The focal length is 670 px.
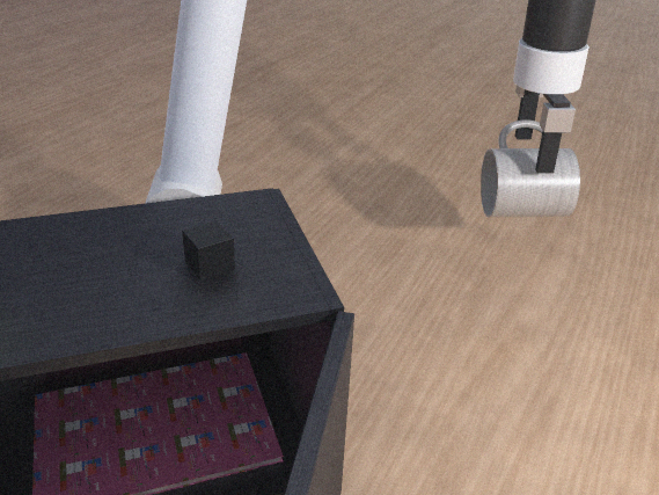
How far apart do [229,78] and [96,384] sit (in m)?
0.372

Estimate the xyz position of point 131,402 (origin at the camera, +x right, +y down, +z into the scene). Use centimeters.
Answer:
(-21.4, 16.8, 72.5)

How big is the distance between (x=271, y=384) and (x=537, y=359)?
33.5cm

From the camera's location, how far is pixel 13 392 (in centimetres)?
73.7

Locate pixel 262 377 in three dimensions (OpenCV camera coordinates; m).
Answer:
(-0.078, 0.150, 0.778)

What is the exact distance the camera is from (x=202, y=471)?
25.78 inches

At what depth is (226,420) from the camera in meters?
0.710

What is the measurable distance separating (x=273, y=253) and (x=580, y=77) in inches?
16.65

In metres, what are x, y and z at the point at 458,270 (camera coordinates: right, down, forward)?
(0.191, 0.034, 0.993)

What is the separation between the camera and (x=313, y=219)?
43.30 inches

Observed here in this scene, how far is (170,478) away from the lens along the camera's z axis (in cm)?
64.7

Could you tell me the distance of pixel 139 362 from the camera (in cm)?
77.0

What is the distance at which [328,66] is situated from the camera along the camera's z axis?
1.747m

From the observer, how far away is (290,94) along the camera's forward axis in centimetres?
156.9

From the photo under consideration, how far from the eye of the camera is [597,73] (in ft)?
5.865
